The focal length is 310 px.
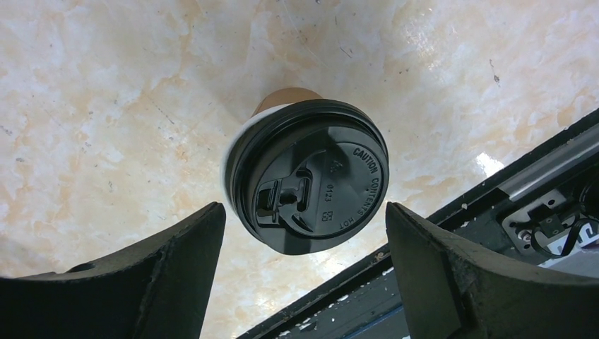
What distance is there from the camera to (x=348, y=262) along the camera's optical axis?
33.2cm

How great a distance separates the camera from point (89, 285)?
0.056m

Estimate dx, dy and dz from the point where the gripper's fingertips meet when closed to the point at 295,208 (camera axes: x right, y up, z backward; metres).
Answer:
(-0.005, -0.001, -0.010)

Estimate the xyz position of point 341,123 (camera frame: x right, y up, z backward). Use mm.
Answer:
(17, 22, -144)

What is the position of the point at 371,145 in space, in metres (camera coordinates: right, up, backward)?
(0.034, 0.012, -0.153)

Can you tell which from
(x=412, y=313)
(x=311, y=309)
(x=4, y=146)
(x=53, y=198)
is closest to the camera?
(x=412, y=313)

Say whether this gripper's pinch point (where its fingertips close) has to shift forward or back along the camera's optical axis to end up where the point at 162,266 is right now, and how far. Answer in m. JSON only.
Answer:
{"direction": "back", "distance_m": 0.065}

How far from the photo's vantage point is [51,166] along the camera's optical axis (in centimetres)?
25.2

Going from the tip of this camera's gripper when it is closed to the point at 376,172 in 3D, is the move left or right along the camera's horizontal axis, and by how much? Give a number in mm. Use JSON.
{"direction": "right", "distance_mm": 38}

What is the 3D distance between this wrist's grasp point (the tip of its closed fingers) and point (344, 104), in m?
0.055

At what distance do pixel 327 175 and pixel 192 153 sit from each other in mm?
147

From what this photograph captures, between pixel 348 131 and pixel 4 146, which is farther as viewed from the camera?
pixel 4 146

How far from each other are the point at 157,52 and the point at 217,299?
264mm

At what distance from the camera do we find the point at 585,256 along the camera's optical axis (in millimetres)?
347

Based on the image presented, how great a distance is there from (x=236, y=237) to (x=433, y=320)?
0.776ft

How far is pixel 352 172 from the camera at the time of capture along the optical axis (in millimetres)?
158

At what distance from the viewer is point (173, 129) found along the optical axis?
24.5cm

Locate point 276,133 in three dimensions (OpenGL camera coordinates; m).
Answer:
(-0.013, 0.017, -0.145)

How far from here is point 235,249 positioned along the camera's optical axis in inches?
12.23

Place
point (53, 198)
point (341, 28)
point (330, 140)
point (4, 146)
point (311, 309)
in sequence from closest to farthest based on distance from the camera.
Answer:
point (330, 140) → point (341, 28) → point (4, 146) → point (53, 198) → point (311, 309)

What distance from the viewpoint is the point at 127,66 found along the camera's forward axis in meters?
0.219

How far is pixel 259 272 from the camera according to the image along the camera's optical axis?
330 millimetres

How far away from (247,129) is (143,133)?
0.139m

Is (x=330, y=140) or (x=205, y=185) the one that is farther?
(x=205, y=185)

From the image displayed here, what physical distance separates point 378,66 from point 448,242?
0.567 ft

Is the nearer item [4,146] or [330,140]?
[330,140]

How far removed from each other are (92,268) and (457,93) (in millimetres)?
262
